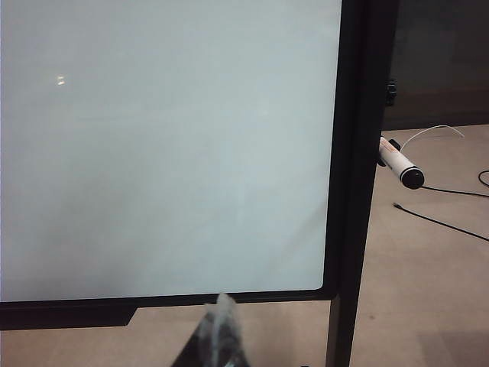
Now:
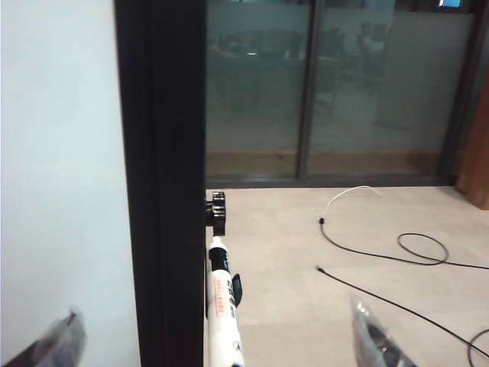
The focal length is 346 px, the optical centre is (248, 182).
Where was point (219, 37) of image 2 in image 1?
out of view
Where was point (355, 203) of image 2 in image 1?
[432, 144]
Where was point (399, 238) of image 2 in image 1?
[480, 175]
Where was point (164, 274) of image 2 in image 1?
[355, 128]
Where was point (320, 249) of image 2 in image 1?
[396, 188]
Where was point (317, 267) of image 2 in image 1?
[394, 204]
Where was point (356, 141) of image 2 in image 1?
[433, 78]
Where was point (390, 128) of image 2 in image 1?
[472, 62]
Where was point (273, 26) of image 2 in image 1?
out of view
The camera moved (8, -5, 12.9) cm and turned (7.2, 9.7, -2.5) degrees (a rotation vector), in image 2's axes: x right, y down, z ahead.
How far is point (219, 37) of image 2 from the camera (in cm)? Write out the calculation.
Match in image 1: out of view, so can't triangulate
Estimated depth ~ 199.7 cm
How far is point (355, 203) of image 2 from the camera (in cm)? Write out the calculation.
Match in image 1: (432, 144)
Lens distortion: small
Without the rotation = (432, 144) rotated by (-7.2, -9.7, 2.5) degrees = (362, 195)
Shift in y = 195 - 203 = -8 px, too small to triangulate
Estimated depth ~ 224.8 cm
